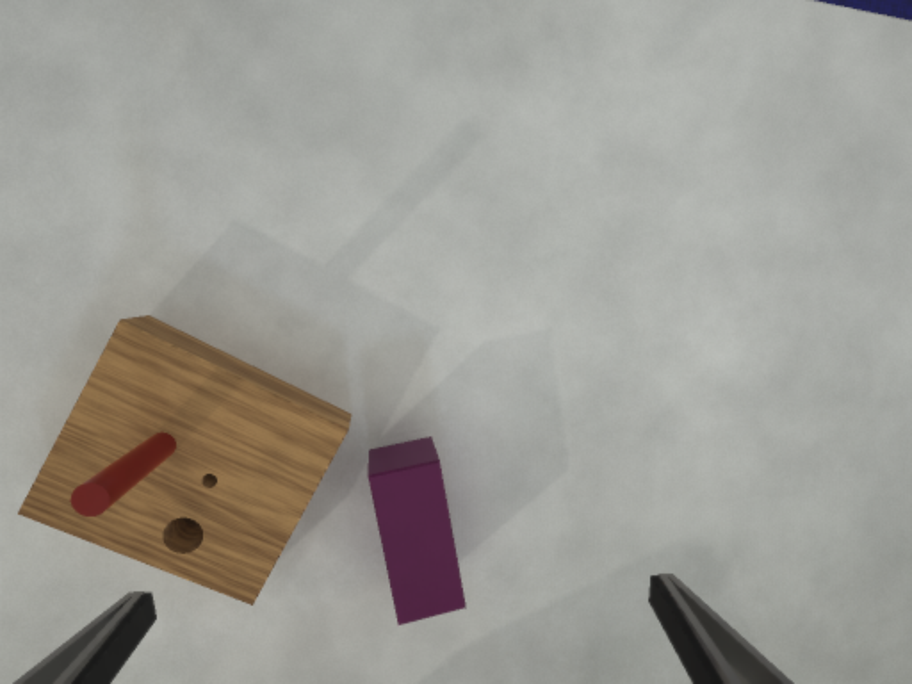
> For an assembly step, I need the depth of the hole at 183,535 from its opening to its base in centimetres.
1.7
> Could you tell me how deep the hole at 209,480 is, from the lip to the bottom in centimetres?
0.7
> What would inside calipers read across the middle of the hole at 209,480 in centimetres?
0.5
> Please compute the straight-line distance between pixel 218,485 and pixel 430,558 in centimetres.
7.6
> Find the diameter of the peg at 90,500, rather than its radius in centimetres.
0.9
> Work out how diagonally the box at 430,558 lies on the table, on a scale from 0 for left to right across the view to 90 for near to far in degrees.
80
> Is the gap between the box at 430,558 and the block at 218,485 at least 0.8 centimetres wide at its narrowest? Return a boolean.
true
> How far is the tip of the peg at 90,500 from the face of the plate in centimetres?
4.2
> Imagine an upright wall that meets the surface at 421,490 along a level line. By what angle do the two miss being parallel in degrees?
90
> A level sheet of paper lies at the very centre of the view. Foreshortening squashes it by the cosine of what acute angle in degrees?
11
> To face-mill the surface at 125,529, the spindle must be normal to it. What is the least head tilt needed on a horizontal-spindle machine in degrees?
90
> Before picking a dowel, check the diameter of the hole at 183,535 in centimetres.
1.3
